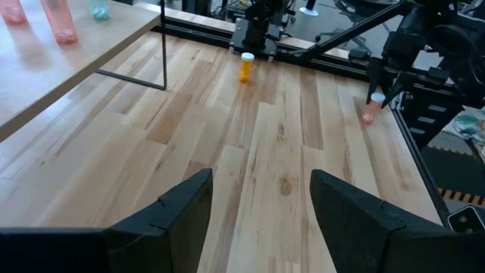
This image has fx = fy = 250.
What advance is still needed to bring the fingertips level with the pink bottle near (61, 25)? Approximately 8.1 in
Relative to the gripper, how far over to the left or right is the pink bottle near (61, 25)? Left by 8.6 in
